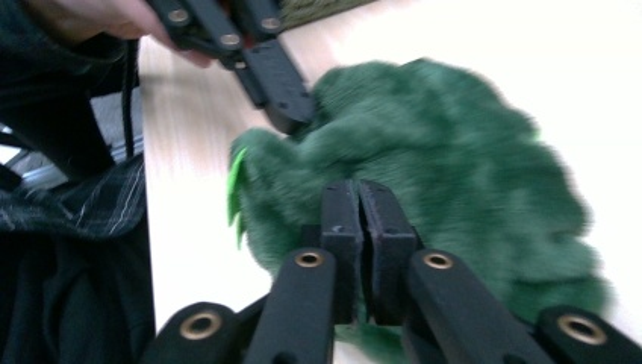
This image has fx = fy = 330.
- Please compute the straight-line distance between the spot at (223,61) and the spot at (55,314). In inches, please.
- 8.2 in
- Kindly provide the distance between the spot at (299,182) and the spot at (52,219). In inches, please.
- 9.2 in
- Taking the spot at (267,109) as the closer one, how much farther is the spot at (55,314), in inches?
- 2.7 in
- Is it the case that the spot at (299,182) lies farther from the camera than the spot at (52,219)? (yes/no)
- No
- Given the spot at (588,184) and the spot at (447,73), return the one farther from the camera.
- The spot at (588,184)
- i need the depth for the spot at (223,61)
In inches, please.
- 6.0 in
